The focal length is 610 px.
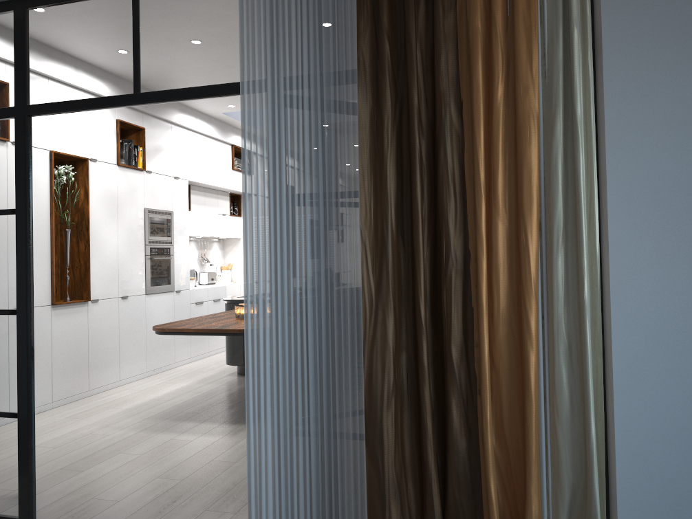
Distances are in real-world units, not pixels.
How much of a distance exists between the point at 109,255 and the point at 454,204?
5169mm

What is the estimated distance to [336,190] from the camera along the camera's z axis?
236cm

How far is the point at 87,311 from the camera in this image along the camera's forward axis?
611 centimetres

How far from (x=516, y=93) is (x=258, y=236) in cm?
112

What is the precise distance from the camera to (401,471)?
2164 millimetres

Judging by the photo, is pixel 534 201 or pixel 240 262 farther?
pixel 240 262

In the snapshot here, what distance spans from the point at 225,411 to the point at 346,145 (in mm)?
3714

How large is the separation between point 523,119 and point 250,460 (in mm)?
1669

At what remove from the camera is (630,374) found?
212 centimetres

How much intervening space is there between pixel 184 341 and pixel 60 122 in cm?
320

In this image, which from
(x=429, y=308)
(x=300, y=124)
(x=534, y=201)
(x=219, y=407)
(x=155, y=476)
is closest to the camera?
(x=534, y=201)

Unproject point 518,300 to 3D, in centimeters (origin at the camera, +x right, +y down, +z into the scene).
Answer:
(60, 14, 212)

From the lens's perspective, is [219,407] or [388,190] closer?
[388,190]

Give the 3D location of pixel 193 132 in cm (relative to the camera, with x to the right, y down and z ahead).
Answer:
(-205, -171, 815)

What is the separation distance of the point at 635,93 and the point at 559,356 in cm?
95

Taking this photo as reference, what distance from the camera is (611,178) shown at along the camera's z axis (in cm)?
213

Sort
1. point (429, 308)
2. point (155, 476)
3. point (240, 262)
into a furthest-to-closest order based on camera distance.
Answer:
1. point (240, 262)
2. point (155, 476)
3. point (429, 308)

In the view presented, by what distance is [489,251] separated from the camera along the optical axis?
2160 mm

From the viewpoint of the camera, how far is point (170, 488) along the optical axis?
3.64 meters

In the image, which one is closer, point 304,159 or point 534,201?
point 534,201

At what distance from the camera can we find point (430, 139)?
2.23 metres

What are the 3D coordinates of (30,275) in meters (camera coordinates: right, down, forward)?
(-1.59, 0.08, 3.07)

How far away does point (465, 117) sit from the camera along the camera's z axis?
2.19 meters
